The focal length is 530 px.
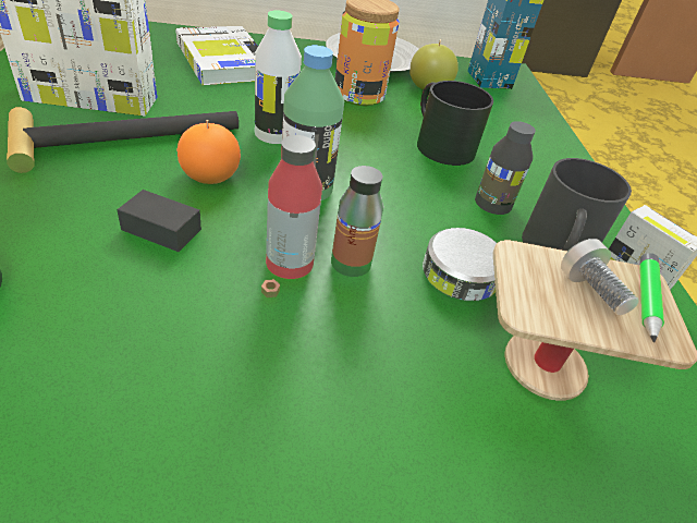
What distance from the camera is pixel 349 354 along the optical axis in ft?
1.572

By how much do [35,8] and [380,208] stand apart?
50.8 centimetres

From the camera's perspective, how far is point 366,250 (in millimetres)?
533

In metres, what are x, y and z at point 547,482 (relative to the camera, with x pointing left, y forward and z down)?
(-0.155, 0.413, 0.173)

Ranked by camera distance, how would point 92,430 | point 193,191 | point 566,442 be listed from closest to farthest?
point 92,430 → point 566,442 → point 193,191

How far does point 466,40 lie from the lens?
3.706 ft

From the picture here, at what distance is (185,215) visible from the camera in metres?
0.548

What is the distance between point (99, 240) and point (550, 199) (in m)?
0.483

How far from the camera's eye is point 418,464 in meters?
0.410

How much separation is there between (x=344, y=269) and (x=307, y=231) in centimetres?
6.8

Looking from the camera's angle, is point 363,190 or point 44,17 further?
point 44,17

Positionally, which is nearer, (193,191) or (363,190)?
(363,190)

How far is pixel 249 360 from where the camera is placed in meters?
0.461

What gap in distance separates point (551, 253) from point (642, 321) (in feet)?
0.303

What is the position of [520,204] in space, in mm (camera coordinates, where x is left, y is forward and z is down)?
(-226, 697, -76)

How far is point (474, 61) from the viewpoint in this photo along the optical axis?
38.66 inches

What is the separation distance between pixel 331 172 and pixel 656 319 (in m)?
0.373

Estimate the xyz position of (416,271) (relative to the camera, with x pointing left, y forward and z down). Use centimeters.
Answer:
(-7.4, 57.3, 1.1)

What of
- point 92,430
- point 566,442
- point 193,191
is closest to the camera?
point 92,430

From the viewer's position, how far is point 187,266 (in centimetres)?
53.5

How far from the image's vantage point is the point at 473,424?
44.3cm

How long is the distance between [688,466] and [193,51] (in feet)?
2.797
